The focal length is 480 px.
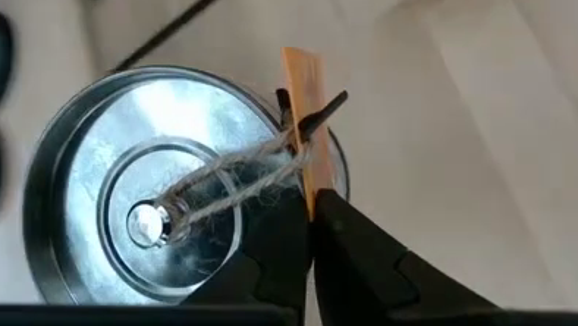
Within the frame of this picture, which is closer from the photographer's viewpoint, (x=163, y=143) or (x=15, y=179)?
(x=163, y=143)

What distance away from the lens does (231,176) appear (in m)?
0.13

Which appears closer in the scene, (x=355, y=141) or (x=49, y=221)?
(x=49, y=221)

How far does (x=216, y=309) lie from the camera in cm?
3.6

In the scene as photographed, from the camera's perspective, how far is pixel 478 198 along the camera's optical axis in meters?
0.28

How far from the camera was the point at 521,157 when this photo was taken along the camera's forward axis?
26.5cm

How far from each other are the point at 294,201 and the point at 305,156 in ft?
0.04

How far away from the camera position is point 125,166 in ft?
0.48

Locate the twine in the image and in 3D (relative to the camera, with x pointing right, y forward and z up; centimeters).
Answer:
(241, 194), at (-1.3, 12.8, -0.8)

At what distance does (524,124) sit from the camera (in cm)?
26.5

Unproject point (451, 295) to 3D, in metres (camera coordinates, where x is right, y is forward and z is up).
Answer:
(0.021, 0.064, -0.017)

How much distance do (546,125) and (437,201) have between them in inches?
2.81

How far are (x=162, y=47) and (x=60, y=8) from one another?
0.17 metres

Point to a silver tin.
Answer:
(154, 197)

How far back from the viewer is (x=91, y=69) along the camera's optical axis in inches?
9.34

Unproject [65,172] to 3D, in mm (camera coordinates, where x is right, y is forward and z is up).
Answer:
(-73, 152, -3)

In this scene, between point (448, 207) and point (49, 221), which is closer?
point (49, 221)

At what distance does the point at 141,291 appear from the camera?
14.2 centimetres

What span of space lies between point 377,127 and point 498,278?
11.0 centimetres
